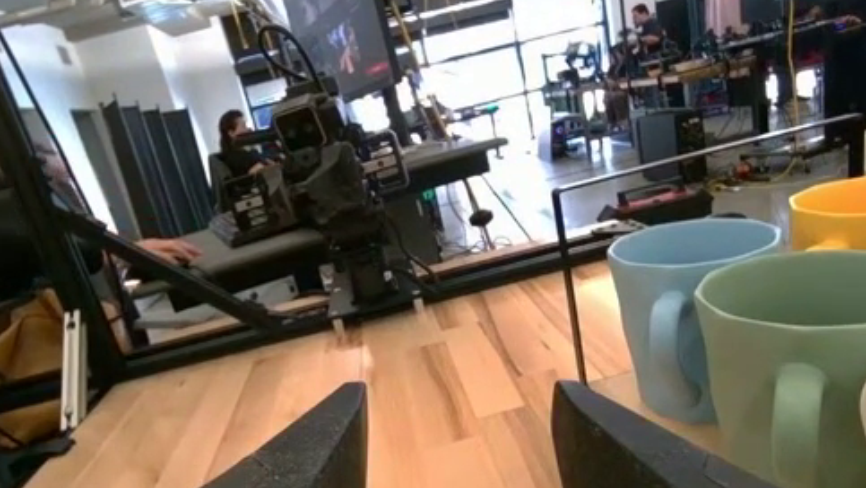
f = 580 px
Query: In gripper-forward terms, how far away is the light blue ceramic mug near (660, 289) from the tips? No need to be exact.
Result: around 185 mm
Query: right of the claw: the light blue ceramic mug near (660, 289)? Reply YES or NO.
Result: YES
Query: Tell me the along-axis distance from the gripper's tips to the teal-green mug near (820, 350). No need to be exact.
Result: around 90 mm
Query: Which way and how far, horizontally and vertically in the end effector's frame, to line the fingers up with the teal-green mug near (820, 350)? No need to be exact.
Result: right by 134 mm / down by 32 mm
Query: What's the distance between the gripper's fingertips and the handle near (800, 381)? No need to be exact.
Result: around 159 mm
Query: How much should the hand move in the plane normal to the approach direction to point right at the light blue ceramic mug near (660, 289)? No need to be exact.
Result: right by 116 mm / down by 42 mm
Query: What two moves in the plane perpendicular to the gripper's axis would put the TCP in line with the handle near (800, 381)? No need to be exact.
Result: right by 127 mm / down by 42 mm
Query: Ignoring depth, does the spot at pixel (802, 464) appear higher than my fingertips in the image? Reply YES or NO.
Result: NO
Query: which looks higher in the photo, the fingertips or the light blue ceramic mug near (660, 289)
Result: the light blue ceramic mug near (660, 289)
